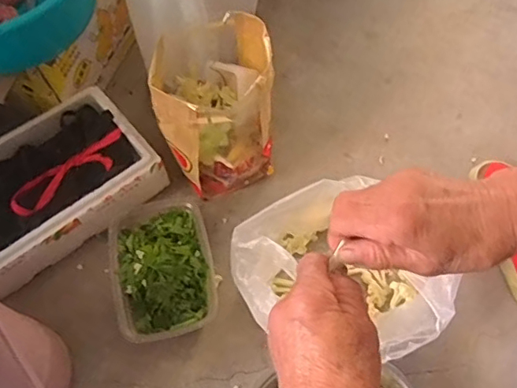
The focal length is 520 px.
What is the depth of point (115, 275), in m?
0.763
